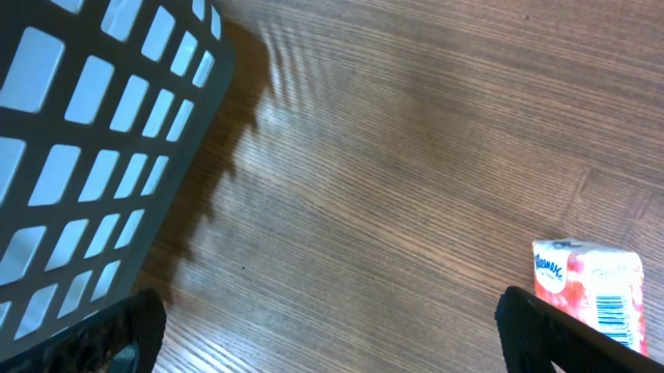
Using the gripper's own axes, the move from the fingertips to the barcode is 13.5 centimeters to the right, 5.6 centimeters down and 4.4 centimeters forward.
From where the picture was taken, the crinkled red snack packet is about 16.3 centimeters away.
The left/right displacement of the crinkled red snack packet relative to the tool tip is 12.6 centimeters to the right.
